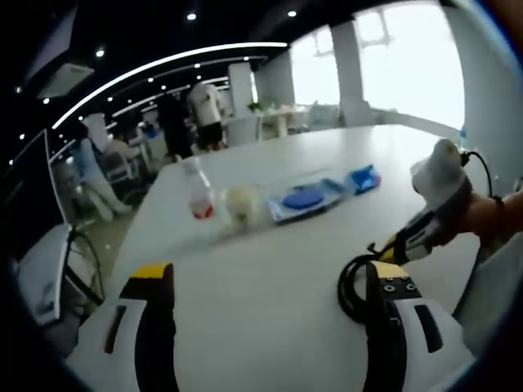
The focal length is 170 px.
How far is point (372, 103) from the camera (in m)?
2.130
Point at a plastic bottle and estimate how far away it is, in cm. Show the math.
Pixel: (200, 199)
Edge pixels: (189, 189), (210, 186)
Apparent span = √((210 - 189)² + (189 - 186)²) = 21 px
Actual span ≈ 3.8 cm
Depth = focal length · actual span / apparent span = 170 · 3.8 / 21 = 30.8 cm
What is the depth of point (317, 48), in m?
2.656
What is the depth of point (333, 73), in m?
2.657
